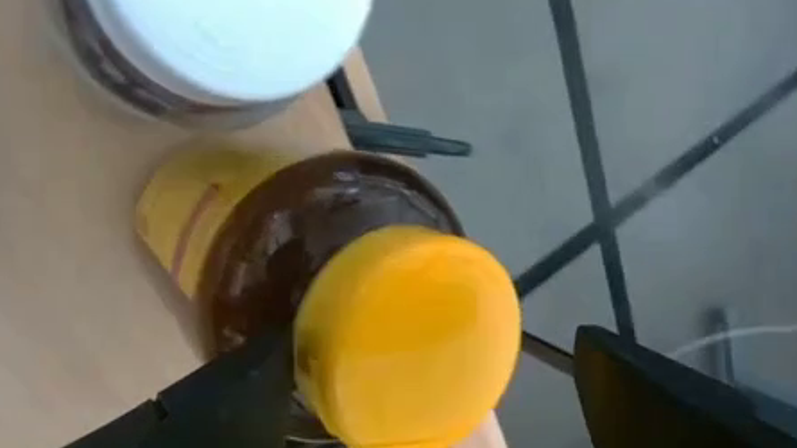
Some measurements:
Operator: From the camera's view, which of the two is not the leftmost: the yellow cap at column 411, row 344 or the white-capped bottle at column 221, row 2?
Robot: the yellow cap
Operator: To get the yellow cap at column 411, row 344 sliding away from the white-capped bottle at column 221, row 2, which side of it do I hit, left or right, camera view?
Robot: left
